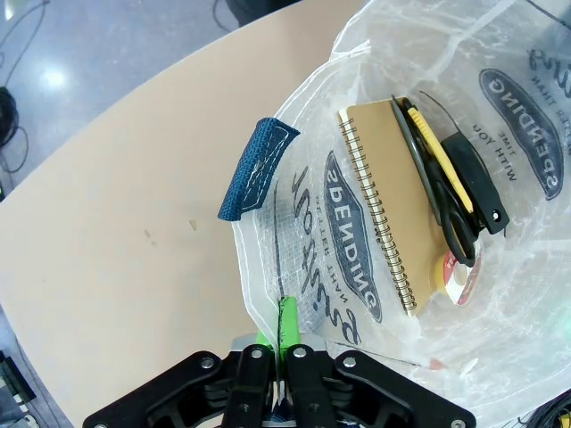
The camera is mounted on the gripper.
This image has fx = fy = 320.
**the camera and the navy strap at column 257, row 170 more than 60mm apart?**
yep

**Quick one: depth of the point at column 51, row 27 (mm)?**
1280mm

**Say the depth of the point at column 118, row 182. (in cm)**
37.0cm

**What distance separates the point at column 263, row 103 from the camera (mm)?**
380mm

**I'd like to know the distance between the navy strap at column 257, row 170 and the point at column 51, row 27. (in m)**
2.046m

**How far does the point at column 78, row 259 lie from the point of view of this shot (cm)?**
36.5cm

